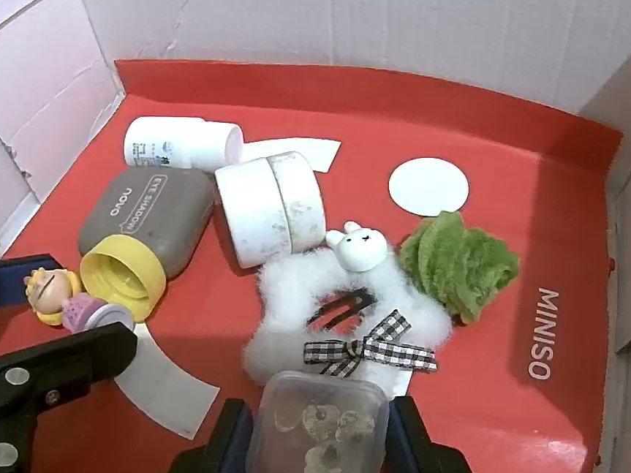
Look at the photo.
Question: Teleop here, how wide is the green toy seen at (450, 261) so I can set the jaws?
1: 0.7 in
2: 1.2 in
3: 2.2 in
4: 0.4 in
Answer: 2

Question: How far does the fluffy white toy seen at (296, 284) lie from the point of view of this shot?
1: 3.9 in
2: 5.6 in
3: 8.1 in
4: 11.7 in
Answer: 2

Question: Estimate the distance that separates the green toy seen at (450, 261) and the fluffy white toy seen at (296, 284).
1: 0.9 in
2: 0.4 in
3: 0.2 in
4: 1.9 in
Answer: 4

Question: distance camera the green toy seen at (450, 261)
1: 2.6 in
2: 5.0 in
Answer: 2

